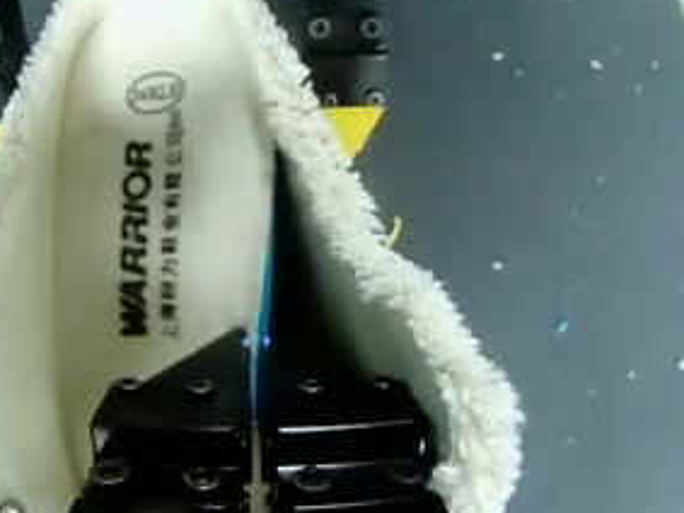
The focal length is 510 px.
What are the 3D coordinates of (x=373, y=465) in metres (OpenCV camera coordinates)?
(0.006, 0.034, 0.078)

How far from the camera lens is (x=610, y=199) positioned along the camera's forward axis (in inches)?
6.94

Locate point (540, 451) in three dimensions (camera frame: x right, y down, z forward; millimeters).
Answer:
(76, 76, 175)

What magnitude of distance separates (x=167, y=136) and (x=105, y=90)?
21 mm

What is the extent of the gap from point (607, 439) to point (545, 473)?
0.099 ft

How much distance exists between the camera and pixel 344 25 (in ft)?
0.348

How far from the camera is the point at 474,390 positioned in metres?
0.080

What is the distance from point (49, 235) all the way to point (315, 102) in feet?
0.232

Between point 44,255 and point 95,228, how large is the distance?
14 mm

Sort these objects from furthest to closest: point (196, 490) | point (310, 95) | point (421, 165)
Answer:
point (421, 165) → point (310, 95) → point (196, 490)

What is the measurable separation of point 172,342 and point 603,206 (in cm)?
15.5

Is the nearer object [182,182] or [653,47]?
[182,182]

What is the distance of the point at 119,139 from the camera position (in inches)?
4.41

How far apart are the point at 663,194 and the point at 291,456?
18.1 cm

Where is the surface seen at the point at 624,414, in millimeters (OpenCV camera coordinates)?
(117, 70, 180)

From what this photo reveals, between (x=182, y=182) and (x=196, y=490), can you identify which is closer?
(x=196, y=490)

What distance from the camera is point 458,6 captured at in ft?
0.547

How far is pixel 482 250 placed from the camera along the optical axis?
16.9 centimetres

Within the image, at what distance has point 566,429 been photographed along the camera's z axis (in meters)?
0.176

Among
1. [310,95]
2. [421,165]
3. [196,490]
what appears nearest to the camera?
[196,490]

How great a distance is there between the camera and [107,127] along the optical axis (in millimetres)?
112

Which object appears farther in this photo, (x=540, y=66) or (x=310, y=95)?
(x=540, y=66)

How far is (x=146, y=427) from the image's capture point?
7.5 centimetres
